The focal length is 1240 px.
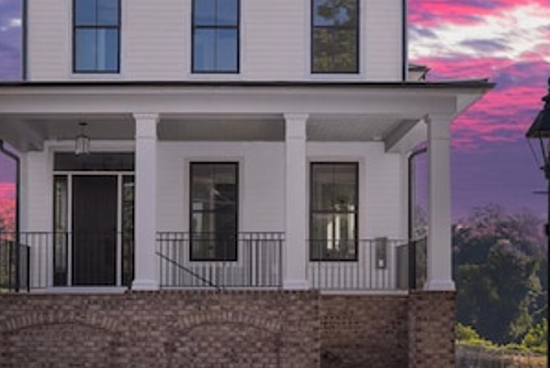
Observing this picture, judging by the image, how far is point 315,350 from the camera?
73.9 ft

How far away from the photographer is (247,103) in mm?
22594

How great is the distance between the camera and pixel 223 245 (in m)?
26.2

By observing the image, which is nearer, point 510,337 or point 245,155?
point 245,155

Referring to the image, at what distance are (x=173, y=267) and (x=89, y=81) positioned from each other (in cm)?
497

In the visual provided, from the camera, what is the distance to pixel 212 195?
86.6ft

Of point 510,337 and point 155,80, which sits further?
point 510,337

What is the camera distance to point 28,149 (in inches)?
1033

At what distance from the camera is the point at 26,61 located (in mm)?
24696

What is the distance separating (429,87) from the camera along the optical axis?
74.5 feet

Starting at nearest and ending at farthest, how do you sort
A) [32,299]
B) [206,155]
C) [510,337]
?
[32,299] < [206,155] < [510,337]

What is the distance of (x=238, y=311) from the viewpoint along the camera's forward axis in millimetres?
22538

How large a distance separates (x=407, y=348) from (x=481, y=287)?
54.1 meters

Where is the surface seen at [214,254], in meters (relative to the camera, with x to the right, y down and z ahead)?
(-1.28, 1.48, 26.16)

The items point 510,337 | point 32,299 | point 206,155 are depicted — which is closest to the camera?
point 32,299

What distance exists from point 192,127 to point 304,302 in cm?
451

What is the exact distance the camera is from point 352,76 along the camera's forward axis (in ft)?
82.7

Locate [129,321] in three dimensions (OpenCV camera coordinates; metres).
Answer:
(-2.61, 2.46, 22.34)

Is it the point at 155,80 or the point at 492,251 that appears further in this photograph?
the point at 492,251

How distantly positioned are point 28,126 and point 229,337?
5836 mm

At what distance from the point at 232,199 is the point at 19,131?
4.82 meters

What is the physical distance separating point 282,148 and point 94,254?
15.1ft

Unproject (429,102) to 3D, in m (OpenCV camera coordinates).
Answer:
(2.83, -1.51, 22.94)
